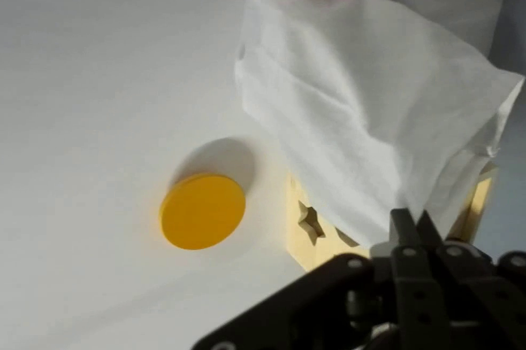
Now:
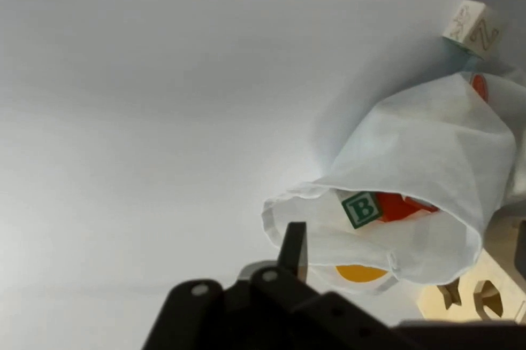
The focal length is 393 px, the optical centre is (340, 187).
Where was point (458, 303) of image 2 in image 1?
[323, 235]
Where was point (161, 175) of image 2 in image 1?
out of view
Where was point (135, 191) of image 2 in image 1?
out of view
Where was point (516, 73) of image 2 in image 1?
out of view
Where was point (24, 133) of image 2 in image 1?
out of view
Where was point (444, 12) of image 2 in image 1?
out of view
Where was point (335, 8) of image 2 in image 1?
out of view
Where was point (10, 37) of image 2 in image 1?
out of view
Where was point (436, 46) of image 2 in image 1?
out of view
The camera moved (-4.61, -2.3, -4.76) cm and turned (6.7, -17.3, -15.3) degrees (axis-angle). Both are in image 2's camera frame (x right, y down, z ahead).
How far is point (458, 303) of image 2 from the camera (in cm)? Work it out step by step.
Same point in image 1: (323, 235)
Lens distortion: small
Corrected for the turn = (323, 235) rotated by (-6.7, 17.3, 15.3) degrees = (424, 294)
Shift in x = 424 − 458 = -34 px
Pixels from centre = 424 − 340 = 84 px
Depth = (focal length × move right − pixels from centre × move ahead) / shift = (393 × (-4.61) − 84 × (-4.76)) / (-34) = (-1811.73 − (-399.84)) / (-34) = -1411.89 / (-34) = 41.5 cm
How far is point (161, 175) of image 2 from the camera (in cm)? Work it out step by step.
Same point in image 1: out of view, so can't triangulate
Estimated depth ≈ 31.3 cm
